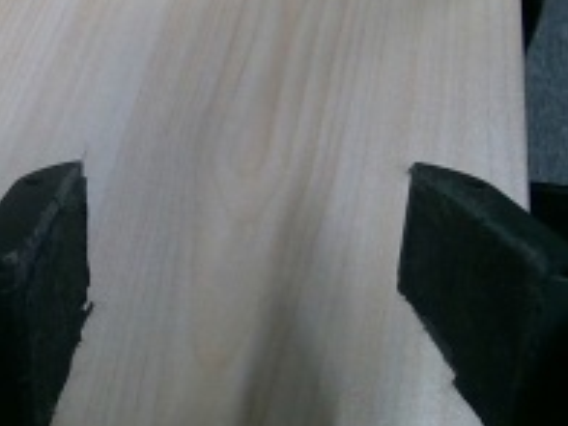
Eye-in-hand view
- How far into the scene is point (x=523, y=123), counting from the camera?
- Point (x=523, y=123) sits about 0.180 m away.
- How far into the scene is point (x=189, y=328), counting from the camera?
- Point (x=189, y=328) sits about 0.145 m away.
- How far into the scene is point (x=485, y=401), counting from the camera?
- Point (x=485, y=401) sits about 0.085 m away.
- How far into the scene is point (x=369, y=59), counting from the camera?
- Point (x=369, y=59) sits about 0.186 m away.
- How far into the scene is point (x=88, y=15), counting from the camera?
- Point (x=88, y=15) sits about 0.186 m away.
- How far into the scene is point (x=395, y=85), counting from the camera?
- Point (x=395, y=85) sits about 0.183 m away.
